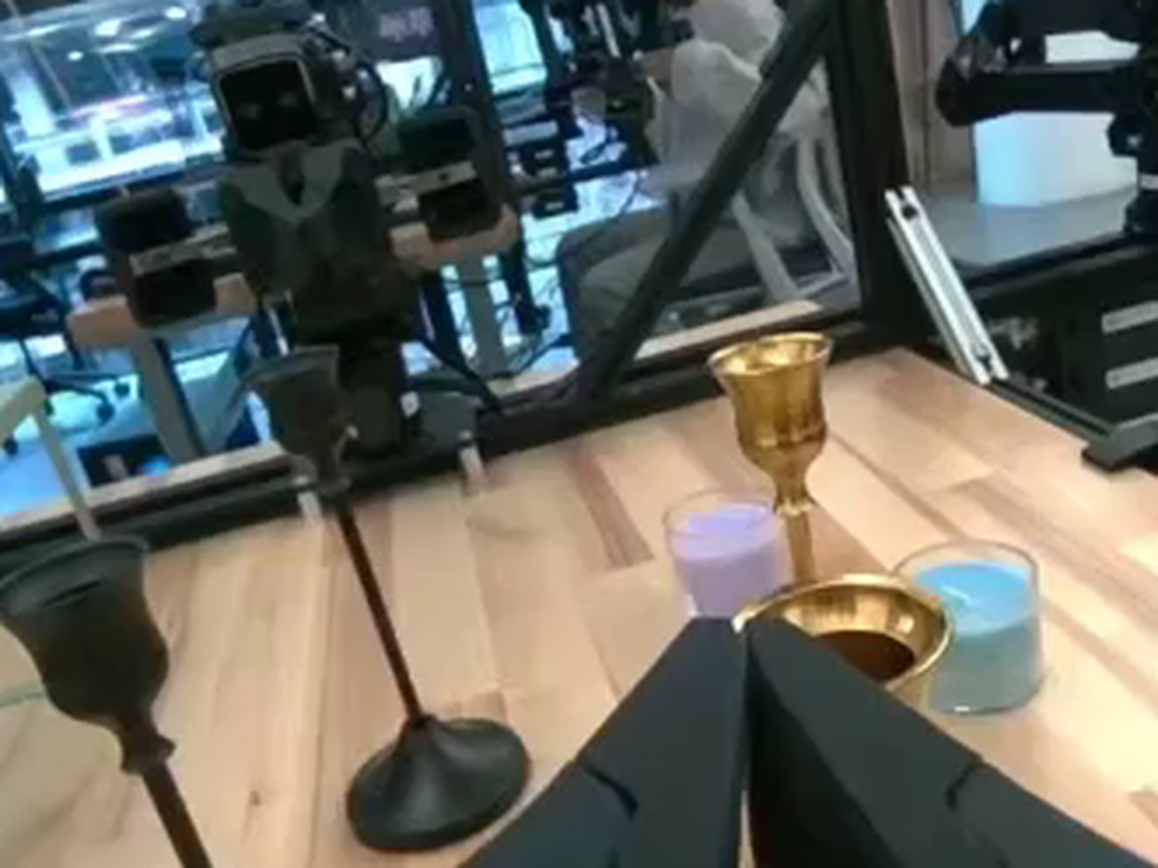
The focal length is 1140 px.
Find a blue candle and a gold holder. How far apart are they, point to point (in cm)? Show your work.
Blue candle: at (988, 677), depth ≈ 39.1 cm
Gold holder: at (767, 369), depth ≈ 30.2 cm
Gap across the image ≈ 13.0 cm
Depth gap = 39.1 - 30.2 = 8.9 cm
Distance = √(gap across the image² + depth gap²) = √(13.0² + 8.9²) = 15.8 cm
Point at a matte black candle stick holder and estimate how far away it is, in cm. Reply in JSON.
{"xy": [68, 607], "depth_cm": 21.1}
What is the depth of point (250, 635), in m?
0.592
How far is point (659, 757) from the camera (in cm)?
7.6
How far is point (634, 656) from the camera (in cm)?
48.9
